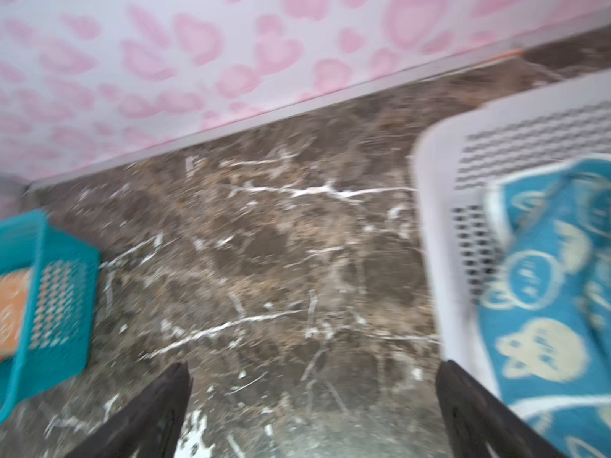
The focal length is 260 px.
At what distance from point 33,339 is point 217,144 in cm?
36.2

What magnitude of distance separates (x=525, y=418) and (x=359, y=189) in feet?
0.881

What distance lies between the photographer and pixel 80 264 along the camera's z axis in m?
0.437

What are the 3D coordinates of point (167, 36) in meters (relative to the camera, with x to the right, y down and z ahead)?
(-0.171, -0.224, 0.324)

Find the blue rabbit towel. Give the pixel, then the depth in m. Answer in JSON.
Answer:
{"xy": [581, 297], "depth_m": 0.220}

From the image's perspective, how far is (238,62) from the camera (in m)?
0.360

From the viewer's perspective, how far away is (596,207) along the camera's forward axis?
234mm

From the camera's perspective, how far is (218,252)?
395mm

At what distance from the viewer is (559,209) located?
0.234 metres

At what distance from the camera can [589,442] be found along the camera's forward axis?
0.667 ft

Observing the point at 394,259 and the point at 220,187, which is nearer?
the point at 394,259

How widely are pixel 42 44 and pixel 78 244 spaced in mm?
269

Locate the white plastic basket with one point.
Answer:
(442, 199)

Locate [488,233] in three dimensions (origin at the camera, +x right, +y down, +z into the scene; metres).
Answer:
(0.201, 0.004, 0.276)

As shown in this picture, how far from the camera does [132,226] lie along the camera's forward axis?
18.50 inches

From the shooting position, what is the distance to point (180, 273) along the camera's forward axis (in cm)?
41.1

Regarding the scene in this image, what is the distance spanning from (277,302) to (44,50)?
0.426m

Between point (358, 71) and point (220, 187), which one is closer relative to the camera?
point (358, 71)

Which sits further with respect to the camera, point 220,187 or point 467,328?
point 220,187
